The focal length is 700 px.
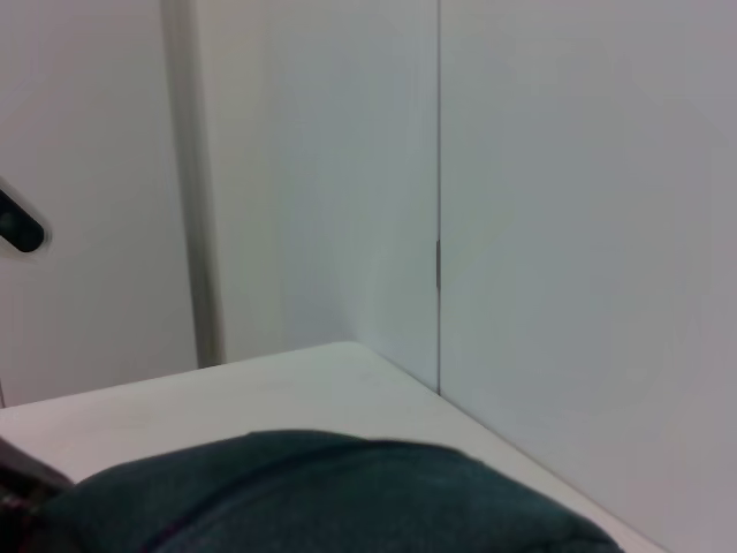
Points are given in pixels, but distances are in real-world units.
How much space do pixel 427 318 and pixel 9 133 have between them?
0.909 metres

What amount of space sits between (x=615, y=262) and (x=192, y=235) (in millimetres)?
1024

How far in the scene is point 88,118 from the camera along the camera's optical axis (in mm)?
1214

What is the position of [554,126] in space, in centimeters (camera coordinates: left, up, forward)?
(-11.5, 9.9, 45.3)

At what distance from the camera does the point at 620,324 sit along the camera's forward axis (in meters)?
0.445

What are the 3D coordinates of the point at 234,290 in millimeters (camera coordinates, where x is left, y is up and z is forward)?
(236, -21, 1160)

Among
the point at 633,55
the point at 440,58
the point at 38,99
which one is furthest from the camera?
the point at 38,99

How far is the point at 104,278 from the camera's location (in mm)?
1306

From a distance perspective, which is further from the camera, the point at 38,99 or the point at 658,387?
the point at 38,99

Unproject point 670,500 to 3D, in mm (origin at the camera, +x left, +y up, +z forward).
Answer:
(-185, -139, 442)

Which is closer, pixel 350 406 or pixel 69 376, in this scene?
pixel 350 406

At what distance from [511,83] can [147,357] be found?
42.75 inches

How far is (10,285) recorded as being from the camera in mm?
1273

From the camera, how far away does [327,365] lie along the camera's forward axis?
0.758 meters

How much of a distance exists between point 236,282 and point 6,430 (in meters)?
0.517

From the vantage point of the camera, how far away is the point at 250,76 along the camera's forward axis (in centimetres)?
92.4

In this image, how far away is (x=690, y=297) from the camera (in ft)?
1.288

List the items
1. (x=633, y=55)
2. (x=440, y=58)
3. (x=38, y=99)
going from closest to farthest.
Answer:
(x=633, y=55) → (x=440, y=58) → (x=38, y=99)

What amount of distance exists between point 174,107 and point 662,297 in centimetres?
103.1

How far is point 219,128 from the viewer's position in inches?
42.43

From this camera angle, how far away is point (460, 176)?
55.3 cm

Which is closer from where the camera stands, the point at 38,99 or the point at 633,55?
the point at 633,55

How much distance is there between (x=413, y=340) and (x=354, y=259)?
131mm
